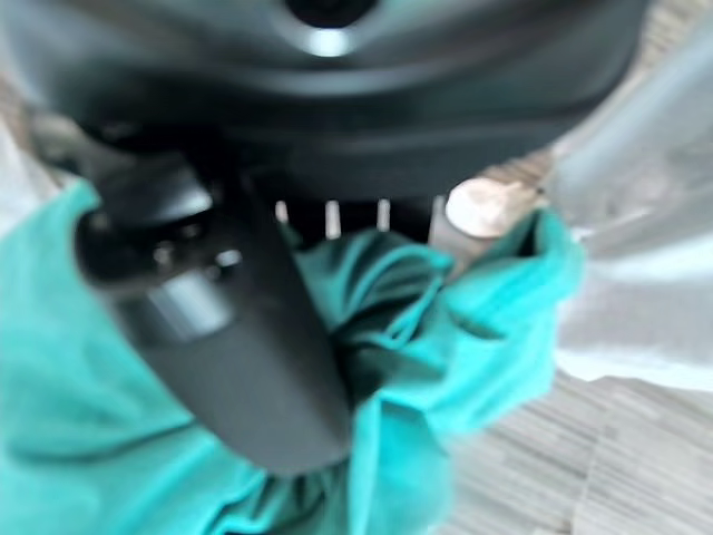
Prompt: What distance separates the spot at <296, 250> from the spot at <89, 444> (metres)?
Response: 0.071 metres

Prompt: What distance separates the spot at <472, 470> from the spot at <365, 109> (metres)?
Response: 0.681 metres

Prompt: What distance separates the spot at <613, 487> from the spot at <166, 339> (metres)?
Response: 0.792 metres

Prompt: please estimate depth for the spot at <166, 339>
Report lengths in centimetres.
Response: 5.6 centimetres

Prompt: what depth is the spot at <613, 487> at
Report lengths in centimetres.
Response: 58.0 centimetres

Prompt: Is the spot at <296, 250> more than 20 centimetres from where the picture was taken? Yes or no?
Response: No

